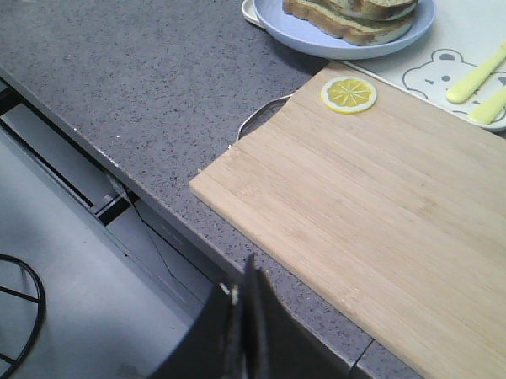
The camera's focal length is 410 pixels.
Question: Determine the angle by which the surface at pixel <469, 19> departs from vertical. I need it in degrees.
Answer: 90 degrees

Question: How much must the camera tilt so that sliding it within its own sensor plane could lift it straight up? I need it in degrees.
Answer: 54 degrees

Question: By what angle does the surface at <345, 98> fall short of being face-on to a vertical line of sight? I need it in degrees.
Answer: 1 degree

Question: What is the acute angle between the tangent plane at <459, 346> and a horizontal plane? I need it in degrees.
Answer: 1 degree

